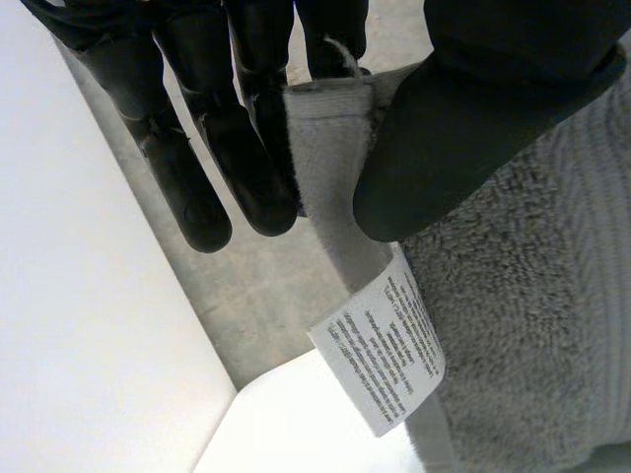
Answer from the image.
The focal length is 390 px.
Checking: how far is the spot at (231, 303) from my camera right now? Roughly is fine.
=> ~25 inches.
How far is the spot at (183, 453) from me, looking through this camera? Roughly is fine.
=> ~17 inches.
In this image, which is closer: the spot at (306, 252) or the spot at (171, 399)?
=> The spot at (171, 399).
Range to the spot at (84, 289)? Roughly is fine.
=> ~17 inches.
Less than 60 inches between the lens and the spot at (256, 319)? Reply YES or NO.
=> YES.
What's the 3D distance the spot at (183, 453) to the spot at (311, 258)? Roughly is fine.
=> ~13 inches.
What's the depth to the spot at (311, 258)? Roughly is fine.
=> ~25 inches.
